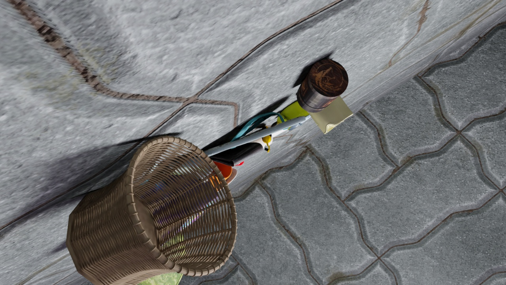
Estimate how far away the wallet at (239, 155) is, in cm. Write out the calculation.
Edges: (213, 161), (261, 144)
Real size across the line of sight ≈ 12.8 cm
Apparent size = √((261 − 213)² + (161 − 144)²) = 51 px
Focal length ≈ 360 px
Distance from the camera = focal length × real size ÷ apparent size = 360 × 12.8 ÷ 51 = 90.4 cm
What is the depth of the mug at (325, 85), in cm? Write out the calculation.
Edges: (300, 106), (341, 65)
Real size across the line of sight ≈ 12.3 cm
Apparent size = √((341 − 300)² + (106 − 65)²) = 58 px
Distance from the camera = focal length × real size ÷ apparent size = 360 × 12.3 ÷ 58 = 76.3 cm
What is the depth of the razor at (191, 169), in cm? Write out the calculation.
Edges: (170, 174), (217, 178)
Real size across the line of sight ≈ 10.5 cm
Apparent size = √((217 − 170)² + (178 − 174)²) = 47 px
Distance from the camera = focal length × real size ÷ apparent size = 360 × 10.5 ÷ 47 = 80.4 cm
